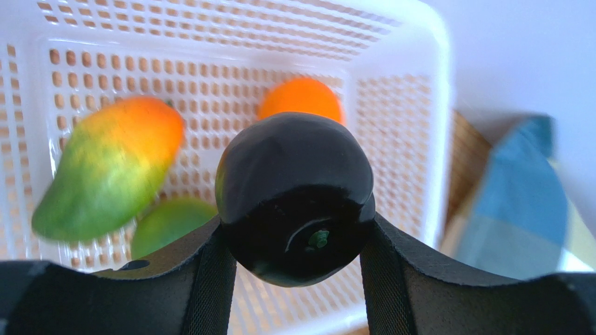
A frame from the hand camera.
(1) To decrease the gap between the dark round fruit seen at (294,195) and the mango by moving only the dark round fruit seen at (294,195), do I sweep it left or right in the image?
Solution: left
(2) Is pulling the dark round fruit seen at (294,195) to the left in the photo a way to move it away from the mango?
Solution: no
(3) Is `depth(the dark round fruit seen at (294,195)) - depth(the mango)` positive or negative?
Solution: negative
